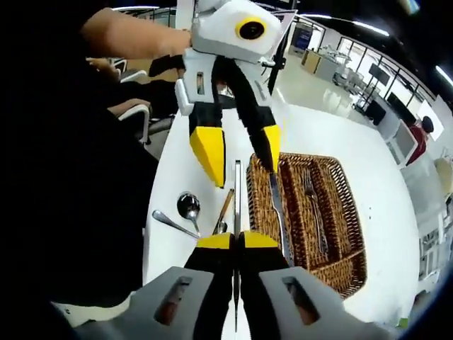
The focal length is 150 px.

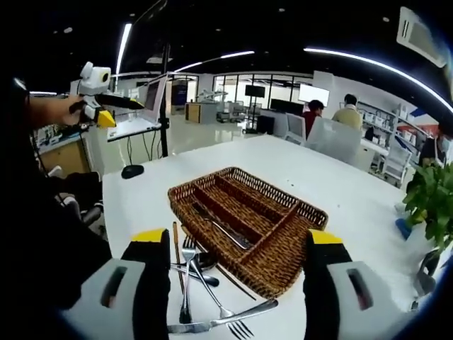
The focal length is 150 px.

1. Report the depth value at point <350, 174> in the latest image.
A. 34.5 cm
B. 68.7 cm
B.
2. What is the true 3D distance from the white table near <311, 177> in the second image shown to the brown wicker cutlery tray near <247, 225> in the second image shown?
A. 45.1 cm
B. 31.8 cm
A.
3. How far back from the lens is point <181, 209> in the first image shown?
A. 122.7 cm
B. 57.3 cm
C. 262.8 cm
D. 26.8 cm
D.
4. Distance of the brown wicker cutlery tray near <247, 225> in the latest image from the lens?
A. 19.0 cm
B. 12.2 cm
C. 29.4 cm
C.
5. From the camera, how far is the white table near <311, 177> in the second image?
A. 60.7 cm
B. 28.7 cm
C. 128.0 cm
A.
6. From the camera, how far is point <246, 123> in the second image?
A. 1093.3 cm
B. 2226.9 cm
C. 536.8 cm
C.
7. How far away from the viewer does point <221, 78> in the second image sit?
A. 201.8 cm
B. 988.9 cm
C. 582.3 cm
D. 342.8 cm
C.
